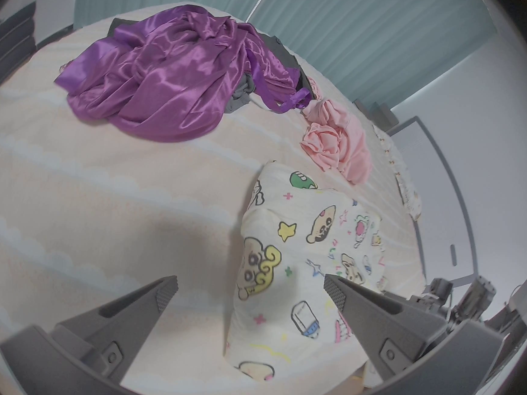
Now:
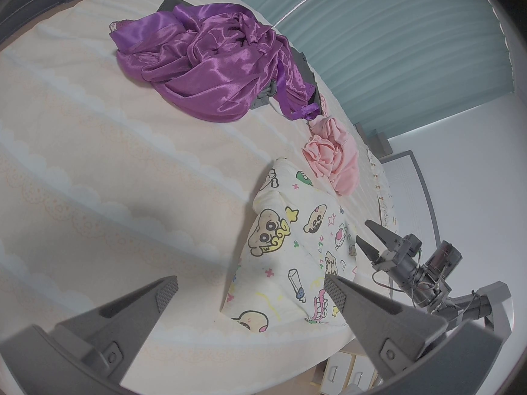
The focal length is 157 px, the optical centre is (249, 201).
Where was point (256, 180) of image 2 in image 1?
[244, 197]
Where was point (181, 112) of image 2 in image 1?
[142, 141]
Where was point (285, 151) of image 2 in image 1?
[279, 151]
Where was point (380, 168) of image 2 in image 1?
[390, 142]
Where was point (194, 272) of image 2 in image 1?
[186, 323]
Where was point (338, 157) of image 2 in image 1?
[344, 143]
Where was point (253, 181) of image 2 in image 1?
[243, 200]
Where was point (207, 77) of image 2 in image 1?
[156, 93]
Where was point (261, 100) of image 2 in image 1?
[240, 100]
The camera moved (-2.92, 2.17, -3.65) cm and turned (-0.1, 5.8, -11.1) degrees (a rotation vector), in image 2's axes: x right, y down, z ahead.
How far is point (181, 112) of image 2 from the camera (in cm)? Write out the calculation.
Match in image 1: (142, 141)
Lens distortion: too large to triangulate
Depth by eye ~ 16.1 cm
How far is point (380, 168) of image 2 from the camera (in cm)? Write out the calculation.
Match in image 1: (390, 142)
Lens distortion: too large to triangulate
Depth by eye ~ 105.9 cm
